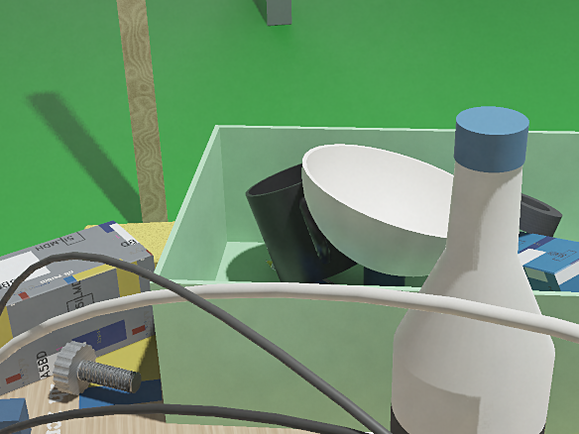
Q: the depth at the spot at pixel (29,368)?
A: 28.8 inches
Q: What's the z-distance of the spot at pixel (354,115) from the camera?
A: 110.9 inches
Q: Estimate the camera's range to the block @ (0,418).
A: 26.0 inches
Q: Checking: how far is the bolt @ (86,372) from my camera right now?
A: 28.1 inches
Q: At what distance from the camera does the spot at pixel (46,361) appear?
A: 29.1 inches
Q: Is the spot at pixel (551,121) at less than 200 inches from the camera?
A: yes
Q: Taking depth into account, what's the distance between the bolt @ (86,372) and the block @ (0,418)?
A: 2.9 inches
